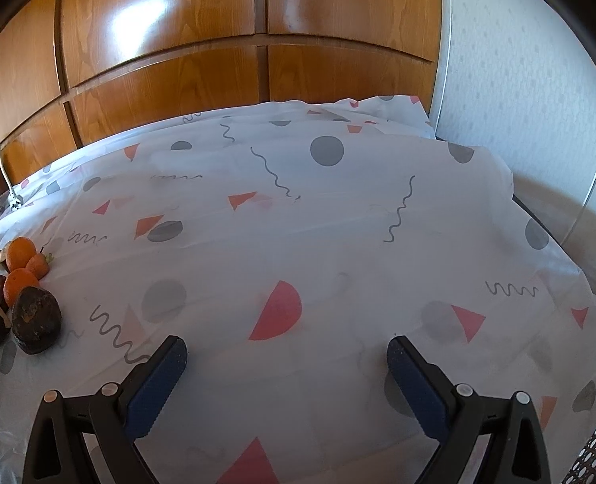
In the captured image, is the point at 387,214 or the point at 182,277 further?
the point at 387,214

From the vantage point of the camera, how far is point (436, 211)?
0.191 m

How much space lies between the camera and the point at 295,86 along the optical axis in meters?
0.385

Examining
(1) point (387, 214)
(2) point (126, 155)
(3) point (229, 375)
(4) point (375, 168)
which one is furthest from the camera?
(2) point (126, 155)

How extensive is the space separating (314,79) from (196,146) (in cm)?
26.1

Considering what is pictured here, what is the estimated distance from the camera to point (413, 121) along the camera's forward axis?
13.46 inches

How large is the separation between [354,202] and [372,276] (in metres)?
0.075

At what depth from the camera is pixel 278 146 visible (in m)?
0.222

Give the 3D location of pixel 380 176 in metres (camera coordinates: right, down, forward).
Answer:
(0.074, -0.059, 0.207)

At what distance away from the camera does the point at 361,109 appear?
362mm

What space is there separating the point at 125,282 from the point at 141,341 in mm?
50

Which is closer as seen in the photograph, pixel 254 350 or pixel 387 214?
pixel 254 350

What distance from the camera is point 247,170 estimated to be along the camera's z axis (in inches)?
9.06

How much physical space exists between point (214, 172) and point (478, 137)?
1.598ft

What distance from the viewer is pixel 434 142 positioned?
192 millimetres

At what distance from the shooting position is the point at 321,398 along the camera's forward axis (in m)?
0.088

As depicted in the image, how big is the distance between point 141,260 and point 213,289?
66mm

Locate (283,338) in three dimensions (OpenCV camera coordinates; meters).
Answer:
(-0.007, 0.046, 0.110)

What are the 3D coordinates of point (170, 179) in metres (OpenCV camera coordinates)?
(-0.136, -0.071, 0.235)

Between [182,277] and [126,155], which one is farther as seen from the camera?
[126,155]

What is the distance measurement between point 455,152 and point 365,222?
124 millimetres

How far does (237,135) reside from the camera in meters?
0.279

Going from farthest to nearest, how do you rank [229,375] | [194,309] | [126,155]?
1. [126,155]
2. [194,309]
3. [229,375]
